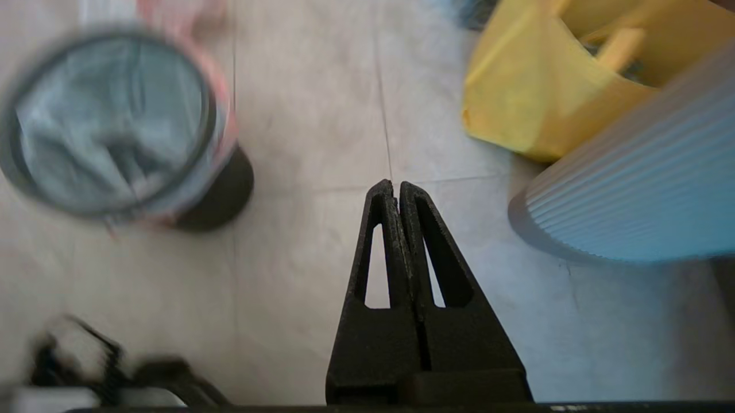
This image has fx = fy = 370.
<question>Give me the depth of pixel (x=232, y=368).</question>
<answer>The camera is separated from pixel (x=232, y=368) by 0.635 m.</answer>
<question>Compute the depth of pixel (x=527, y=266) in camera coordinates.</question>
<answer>Relative to the camera, pixel (x=527, y=266) sits at a depth of 0.675 m.</answer>
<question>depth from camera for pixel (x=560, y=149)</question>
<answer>The camera depth at pixel (x=560, y=149) is 0.583 m.</answer>
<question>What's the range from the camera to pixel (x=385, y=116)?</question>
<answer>Pixel (x=385, y=116) has a depth from the camera of 0.746 m.</answer>
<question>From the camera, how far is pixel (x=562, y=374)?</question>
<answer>The depth of pixel (x=562, y=374) is 0.628 m.</answer>
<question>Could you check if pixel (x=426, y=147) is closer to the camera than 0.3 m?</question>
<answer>nope</answer>
